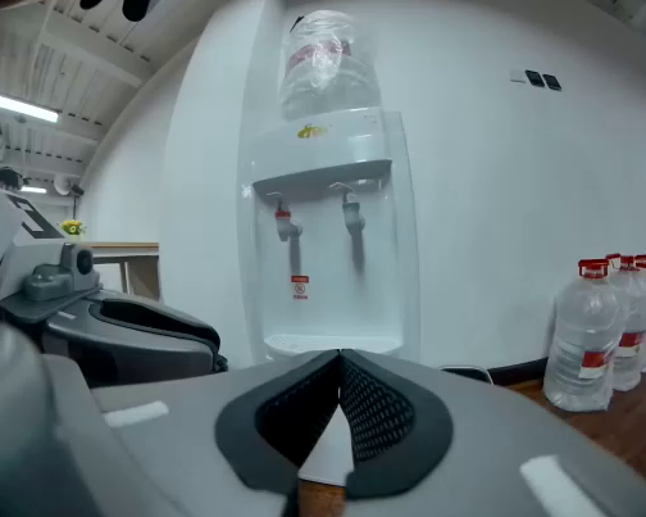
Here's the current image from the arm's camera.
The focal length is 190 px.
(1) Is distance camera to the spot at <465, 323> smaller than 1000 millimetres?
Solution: Yes.
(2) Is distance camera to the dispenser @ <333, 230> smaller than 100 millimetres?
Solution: No.
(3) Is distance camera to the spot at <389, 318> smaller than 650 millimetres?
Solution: Yes.
